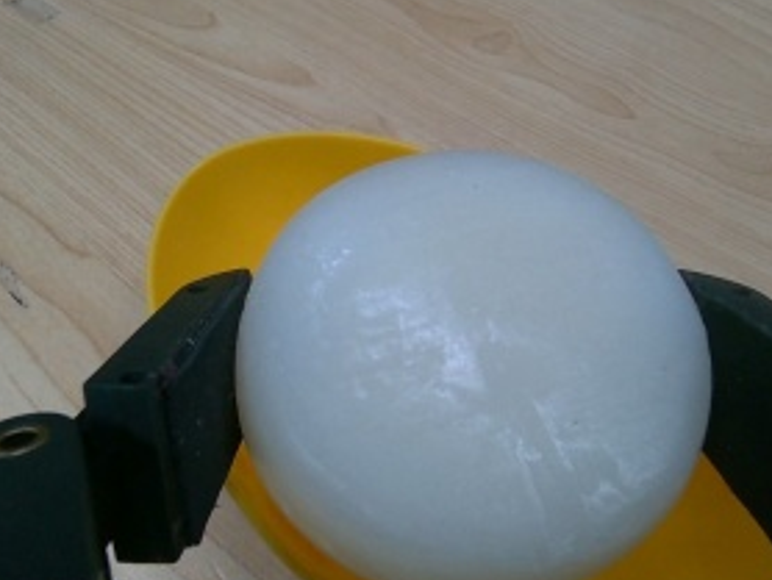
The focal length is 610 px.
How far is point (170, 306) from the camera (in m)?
0.08
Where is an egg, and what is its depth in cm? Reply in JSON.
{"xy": [473, 353], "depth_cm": 7.3}
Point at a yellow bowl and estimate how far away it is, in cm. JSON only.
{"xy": [240, 212], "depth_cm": 11.3}
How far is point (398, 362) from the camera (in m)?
0.07
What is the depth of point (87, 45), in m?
0.22
